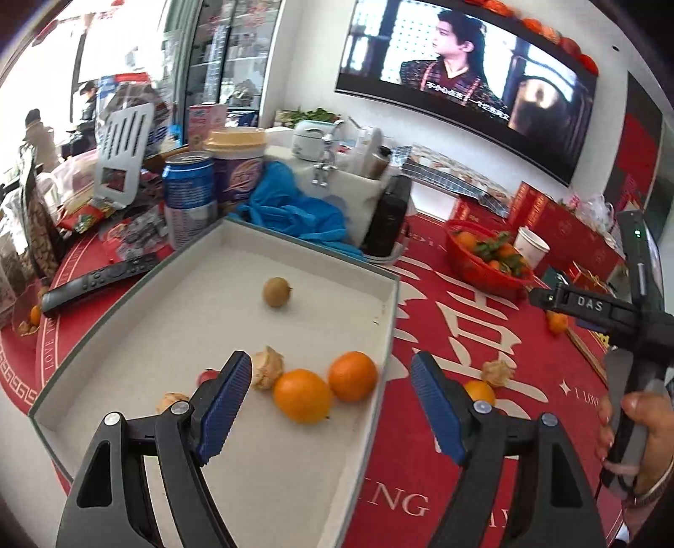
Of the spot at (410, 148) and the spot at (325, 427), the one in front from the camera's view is the spot at (325, 427).
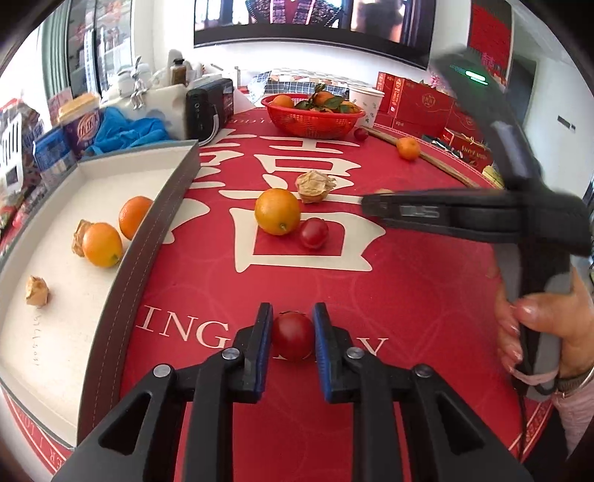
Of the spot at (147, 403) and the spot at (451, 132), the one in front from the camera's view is the spot at (147, 403).
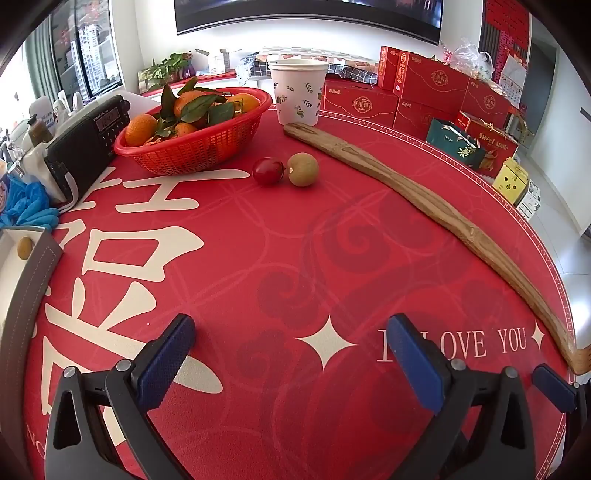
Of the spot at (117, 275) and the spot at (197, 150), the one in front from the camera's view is the spot at (117, 275).
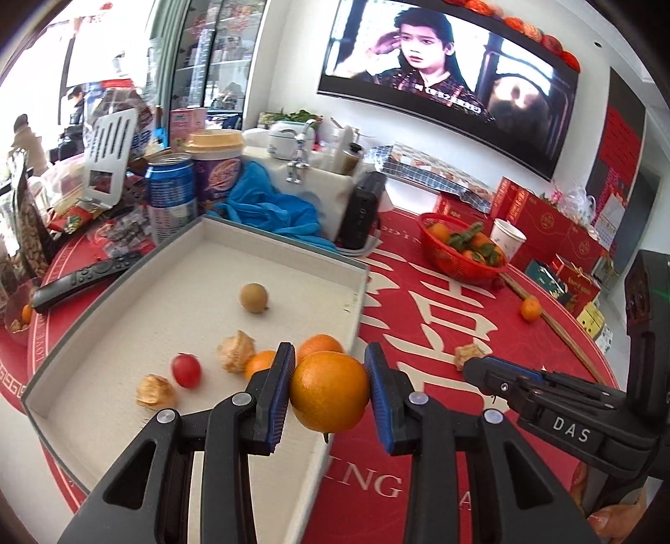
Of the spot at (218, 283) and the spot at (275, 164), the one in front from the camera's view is the spot at (218, 283).
